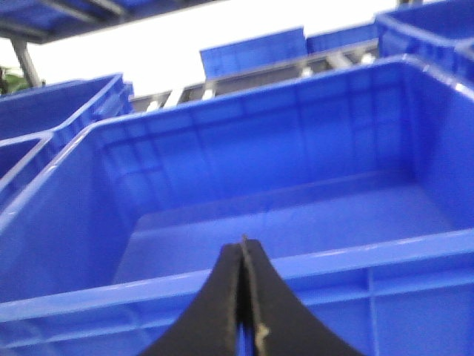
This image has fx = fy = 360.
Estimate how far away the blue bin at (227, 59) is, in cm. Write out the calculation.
Physical size ≈ 41.9 cm
Opposite edges: (203, 65), (304, 42)
Size in pixels = √((304 - 203)² + (65 - 42)²) = 104 px
Distance from the camera = focal length × physical size / size in pixels = 360 × 41.9 / 104 = 145.0 cm
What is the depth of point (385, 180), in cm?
50.0
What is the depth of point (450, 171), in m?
0.38
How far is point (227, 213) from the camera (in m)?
0.52
